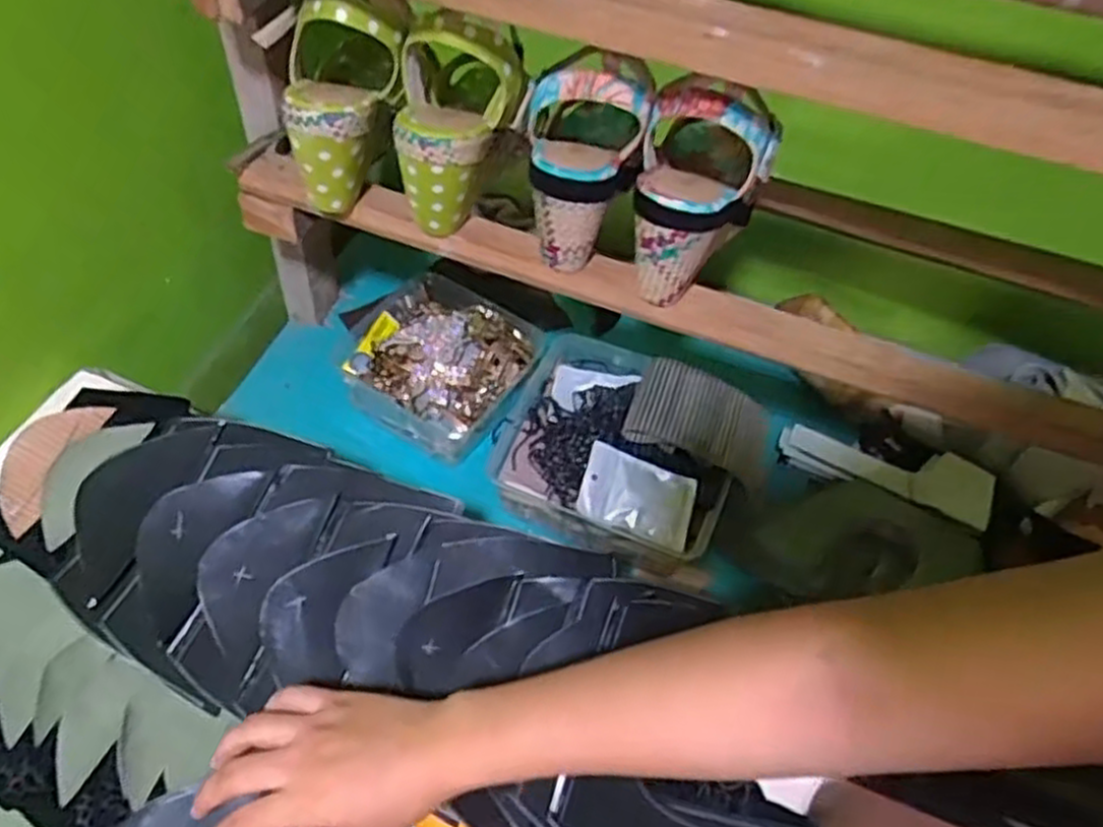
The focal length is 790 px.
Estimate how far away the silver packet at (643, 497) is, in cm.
66.9
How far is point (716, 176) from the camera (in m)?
0.477
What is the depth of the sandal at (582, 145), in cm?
52.2
